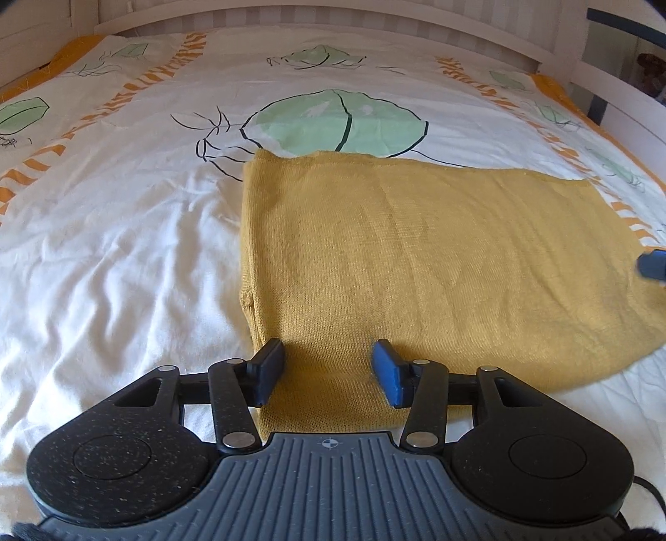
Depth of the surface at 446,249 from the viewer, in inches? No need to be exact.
7

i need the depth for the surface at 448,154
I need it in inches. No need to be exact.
12

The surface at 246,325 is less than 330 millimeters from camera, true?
Yes.

